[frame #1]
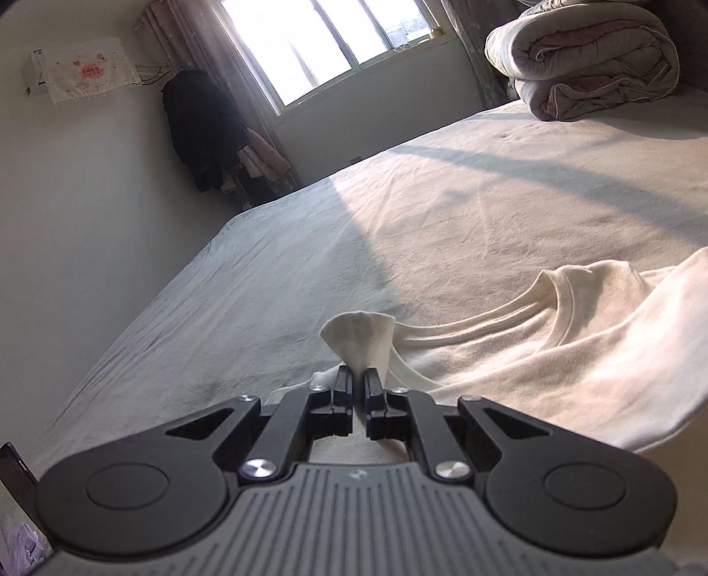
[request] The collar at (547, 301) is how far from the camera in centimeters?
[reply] That's 21.9 cm.
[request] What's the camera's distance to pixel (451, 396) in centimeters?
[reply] It's about 20.0 cm away.
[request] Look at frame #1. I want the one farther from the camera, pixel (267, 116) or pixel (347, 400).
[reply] Pixel (267, 116), I'd say.
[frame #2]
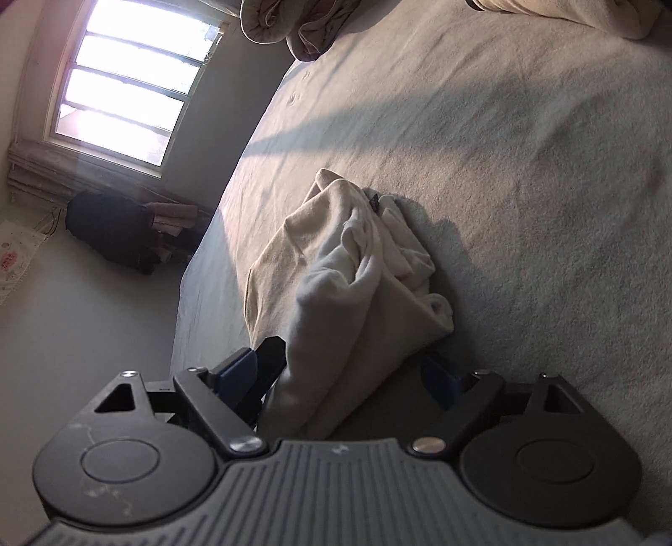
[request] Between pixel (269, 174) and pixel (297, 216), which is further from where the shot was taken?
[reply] Pixel (269, 174), it's more distant.
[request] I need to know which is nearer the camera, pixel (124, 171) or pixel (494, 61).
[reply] Pixel (494, 61) is nearer.
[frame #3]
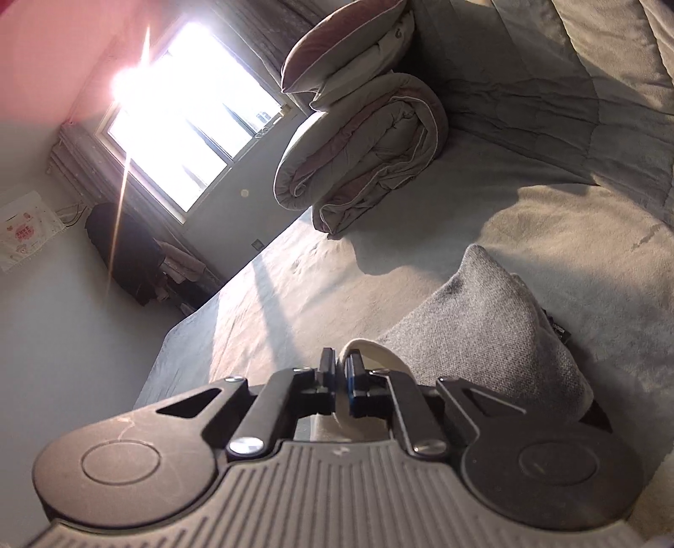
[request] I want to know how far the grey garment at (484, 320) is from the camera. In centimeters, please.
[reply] Somewhere near 17.2 cm.
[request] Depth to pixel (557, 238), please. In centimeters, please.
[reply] About 28.3 cm.
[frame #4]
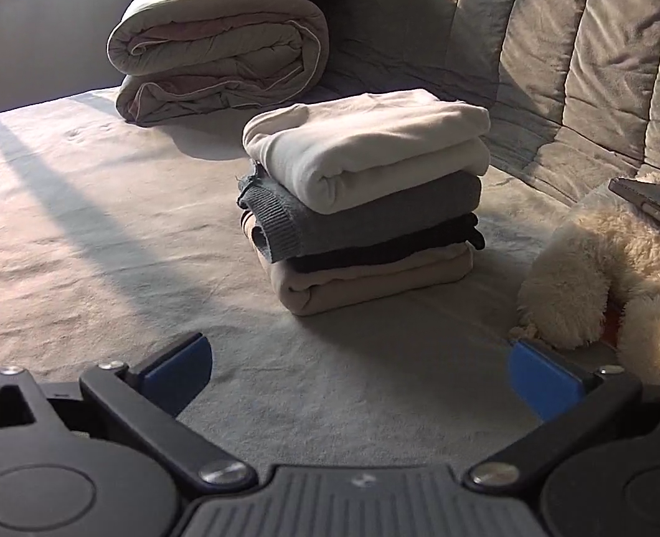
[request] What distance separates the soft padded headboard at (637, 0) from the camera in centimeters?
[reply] It's 41.3 cm away.
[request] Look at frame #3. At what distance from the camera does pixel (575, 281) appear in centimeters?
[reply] Roughly 23.7 cm.
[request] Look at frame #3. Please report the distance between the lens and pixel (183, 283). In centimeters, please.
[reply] About 252.9 cm.
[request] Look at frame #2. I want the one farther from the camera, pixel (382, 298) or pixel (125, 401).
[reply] Pixel (382, 298) is further away.
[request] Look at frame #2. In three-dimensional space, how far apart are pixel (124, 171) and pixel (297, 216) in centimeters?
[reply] About 260.9 cm, straight-line.
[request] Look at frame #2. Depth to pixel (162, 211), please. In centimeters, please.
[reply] 217.5 cm or so.
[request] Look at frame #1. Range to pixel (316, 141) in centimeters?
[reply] I'd estimate 223.9 cm.
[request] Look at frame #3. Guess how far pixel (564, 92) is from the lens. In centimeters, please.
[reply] About 28.6 cm.
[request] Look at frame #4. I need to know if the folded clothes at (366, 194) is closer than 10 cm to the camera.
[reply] No.
